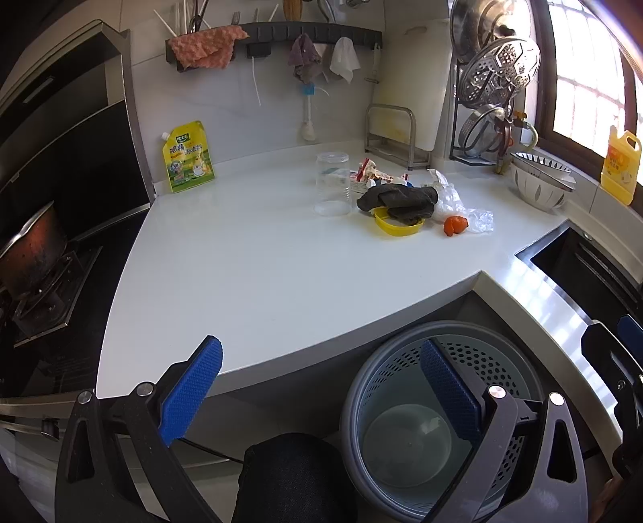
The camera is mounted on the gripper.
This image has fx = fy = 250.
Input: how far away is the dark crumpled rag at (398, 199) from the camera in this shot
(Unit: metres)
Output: 0.340 m
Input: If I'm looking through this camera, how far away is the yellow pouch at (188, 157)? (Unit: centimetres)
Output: 53.2 cm
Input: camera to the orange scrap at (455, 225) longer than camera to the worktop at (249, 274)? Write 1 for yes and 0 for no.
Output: 1
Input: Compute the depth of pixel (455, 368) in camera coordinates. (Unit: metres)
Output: 0.080 m
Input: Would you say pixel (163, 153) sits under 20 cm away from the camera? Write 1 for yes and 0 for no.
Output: 0
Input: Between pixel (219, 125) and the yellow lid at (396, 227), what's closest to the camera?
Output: the yellow lid at (396, 227)
